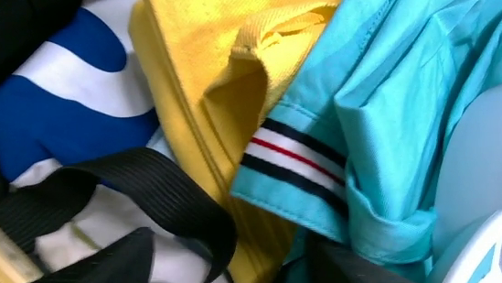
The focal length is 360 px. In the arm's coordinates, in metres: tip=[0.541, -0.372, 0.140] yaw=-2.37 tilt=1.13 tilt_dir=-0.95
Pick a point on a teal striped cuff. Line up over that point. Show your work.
Teal striped cuff: pixel (311, 167)
Going straight down, the gripper lands at: (226, 234)
Error right in the image ≈ 0.016 m
Error up in the image ≈ 0.018 m
Image right, in the arm's axes = (cos(yaw), sin(yaw)) = (cos(-2.37), sin(-2.37)) = (-0.717, -0.697)
Image up, in the arm's axes = (-sin(yaw), cos(yaw)) = (0.697, -0.717)
Move = error right · image right + error up · image up = 0.016 · (-0.717, -0.697) + 0.018 · (0.697, -0.717) = (0.001, -0.024) m
Goal = tip + move = (0.541, -0.372) + (0.001, -0.024) = (0.542, -0.396) m
Length of the move = √(0.001² + (-0.024)²) = 0.024 m
Lined up to begin with (within 0.02 m)? 0.024 ≥ 0.02, so no
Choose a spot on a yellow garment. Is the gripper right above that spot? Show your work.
Yellow garment: pixel (211, 27)
Going straight down, the gripper lands at: (226, 234)
Error right in the image ≈ -0.013 m
Error up in the image ≈ 0.081 m
Image right, in the arm's axes = (cos(yaw), sin(yaw)) = (cos(-2.37), sin(-2.37)) = (-0.717, -0.697)
Image up, in the arm's axes = (-sin(yaw), cos(yaw)) = (0.697, -0.717)
Move = error right · image right + error up · image up = -0.013 · (-0.717, -0.697) + 0.081 · (0.697, -0.717) = (0.066, -0.049) m
Goal = tip + move = (0.541, -0.372) + (0.066, -0.049) = (0.607, -0.421) m
Length of the move = √(0.066² + (-0.049)²) = 0.082 m
Lined up (within 0.02 m)? 0.082 ≥ 0.02, so no
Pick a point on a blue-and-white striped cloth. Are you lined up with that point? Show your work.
Blue-and-white striped cloth: pixel (84, 70)
Going straight down, the gripper lands at: (226, 234)
Error right in the image ≈ -0.064 m
Error up in the image ≈ 0.079 m
Image right, in the arm's axes = (cos(yaw), sin(yaw)) = (cos(-2.37), sin(-2.37)) = (-0.717, -0.697)
Image up, in the arm's axes = (-sin(yaw), cos(yaw)) = (0.697, -0.717)
Move = error right · image right + error up · image up = -0.064 · (-0.717, -0.697) + 0.079 · (0.697, -0.717) = (0.101, -0.012) m
Goal = tip + move = (0.541, -0.372) + (0.101, -0.012) = (0.642, -0.384) m
Length of the move = √(0.101² + (-0.012)²) = 0.102 m
Lined up (within 0.02 m)? 0.102 ≥ 0.02, so no
